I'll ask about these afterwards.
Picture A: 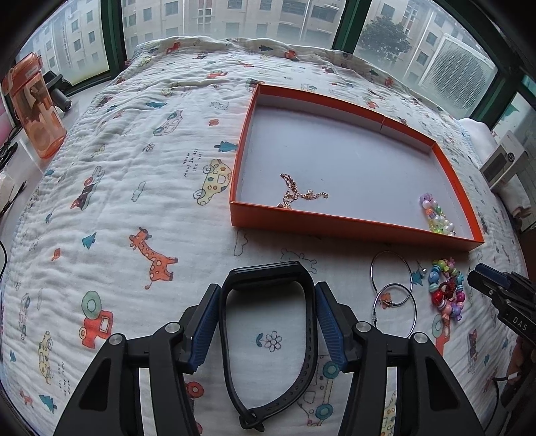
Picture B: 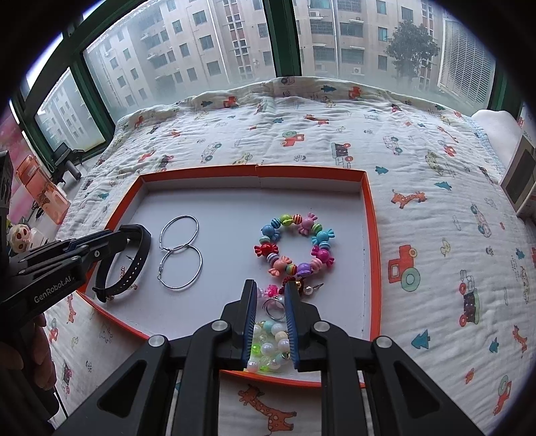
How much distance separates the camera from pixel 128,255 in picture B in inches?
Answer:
8.3
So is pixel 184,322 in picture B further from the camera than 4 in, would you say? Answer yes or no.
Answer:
yes
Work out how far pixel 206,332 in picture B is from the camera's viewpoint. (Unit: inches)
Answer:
3.0
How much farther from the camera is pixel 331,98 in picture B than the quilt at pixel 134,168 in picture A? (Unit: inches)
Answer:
7.3
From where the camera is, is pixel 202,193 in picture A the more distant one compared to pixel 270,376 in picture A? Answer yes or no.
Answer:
yes
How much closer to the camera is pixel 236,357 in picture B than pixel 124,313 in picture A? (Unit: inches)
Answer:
1.6
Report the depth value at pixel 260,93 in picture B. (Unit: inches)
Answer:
14.8
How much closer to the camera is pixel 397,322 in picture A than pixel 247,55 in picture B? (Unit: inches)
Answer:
8.4
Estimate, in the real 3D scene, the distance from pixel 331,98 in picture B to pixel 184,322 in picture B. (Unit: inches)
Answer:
18.0
